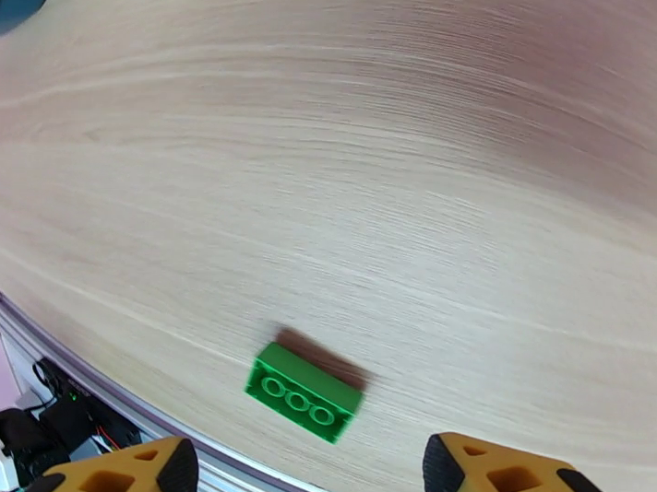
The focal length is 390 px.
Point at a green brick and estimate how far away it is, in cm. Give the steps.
Position in the image: (286, 382)
Endpoints: (254, 364), (350, 419)
Apparent size = √((350 − 254)² + (419 − 364)²) = 111 px
Real size ≈ 6.2 cm
Depth = focal length × real size ÷ apparent size = 390 × 6.2 ÷ 111 = 21.8 cm
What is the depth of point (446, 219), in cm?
16.4
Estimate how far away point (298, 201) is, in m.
0.191
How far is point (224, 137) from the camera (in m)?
0.195
